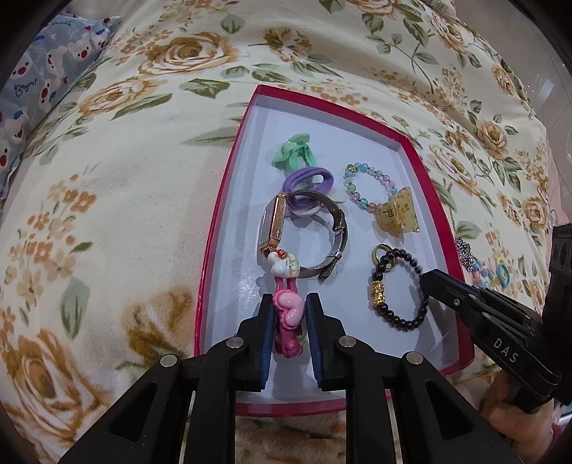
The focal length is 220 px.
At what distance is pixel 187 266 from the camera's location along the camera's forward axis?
12.9 centimetres

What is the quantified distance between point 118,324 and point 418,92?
0.679m

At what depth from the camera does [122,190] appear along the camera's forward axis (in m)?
0.154

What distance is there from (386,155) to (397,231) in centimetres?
12.7

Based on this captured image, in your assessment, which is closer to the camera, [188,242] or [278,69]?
[188,242]

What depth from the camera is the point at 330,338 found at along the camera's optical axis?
0.083 metres

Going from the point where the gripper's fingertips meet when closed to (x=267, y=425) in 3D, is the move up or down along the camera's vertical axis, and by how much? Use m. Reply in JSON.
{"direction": "down", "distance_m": 0.074}

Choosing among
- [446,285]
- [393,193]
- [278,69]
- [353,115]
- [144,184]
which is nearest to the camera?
[446,285]

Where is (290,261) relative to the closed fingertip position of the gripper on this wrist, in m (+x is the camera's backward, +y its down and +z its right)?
(0.001, -0.025, 0.001)

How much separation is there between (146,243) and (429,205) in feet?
0.911

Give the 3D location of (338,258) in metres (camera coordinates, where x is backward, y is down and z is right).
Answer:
(-0.148, 0.009, 0.033)

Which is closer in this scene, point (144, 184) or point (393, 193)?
point (144, 184)

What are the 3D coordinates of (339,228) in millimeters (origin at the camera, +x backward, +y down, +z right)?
(-158, -12, 36)

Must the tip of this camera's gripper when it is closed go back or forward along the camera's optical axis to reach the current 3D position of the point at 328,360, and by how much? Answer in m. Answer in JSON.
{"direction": "back", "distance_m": 0.059}

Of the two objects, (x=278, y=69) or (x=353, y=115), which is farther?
(x=278, y=69)

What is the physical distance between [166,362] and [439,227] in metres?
0.252

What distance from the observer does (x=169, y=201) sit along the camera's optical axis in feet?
0.495

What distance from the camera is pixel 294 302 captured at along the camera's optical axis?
116 mm

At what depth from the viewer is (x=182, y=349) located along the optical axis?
107 mm

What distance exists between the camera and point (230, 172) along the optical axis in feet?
0.486

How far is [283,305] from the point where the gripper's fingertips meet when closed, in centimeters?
1.7

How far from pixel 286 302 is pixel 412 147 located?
266 millimetres

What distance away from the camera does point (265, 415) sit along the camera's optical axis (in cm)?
7.9

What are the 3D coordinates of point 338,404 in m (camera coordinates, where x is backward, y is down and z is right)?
(-0.094, 0.087, 0.026)

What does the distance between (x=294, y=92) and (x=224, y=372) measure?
269mm

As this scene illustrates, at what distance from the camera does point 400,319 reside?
0.148 m

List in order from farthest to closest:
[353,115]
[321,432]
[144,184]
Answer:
[353,115]
[144,184]
[321,432]
